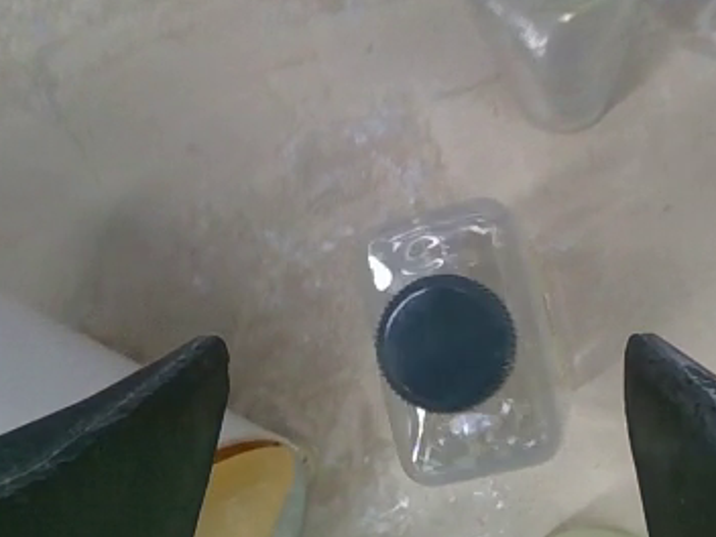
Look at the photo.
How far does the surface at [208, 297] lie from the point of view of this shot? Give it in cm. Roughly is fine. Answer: About 42 cm from the camera.
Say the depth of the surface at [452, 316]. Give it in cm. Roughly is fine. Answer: About 20 cm from the camera.
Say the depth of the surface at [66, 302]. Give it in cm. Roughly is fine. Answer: Around 44 cm.
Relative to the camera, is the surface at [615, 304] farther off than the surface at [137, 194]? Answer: Nope
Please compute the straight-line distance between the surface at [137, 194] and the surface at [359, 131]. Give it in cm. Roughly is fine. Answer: Best guess: 12 cm.
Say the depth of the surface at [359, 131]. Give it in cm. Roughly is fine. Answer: Close to 40 cm.
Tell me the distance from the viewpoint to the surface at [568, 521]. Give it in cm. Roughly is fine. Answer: 36 cm.
